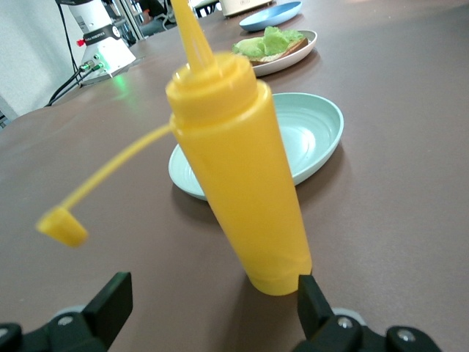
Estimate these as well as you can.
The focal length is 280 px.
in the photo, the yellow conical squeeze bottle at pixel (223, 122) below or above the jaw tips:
above
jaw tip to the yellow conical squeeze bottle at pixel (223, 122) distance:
9.8 cm
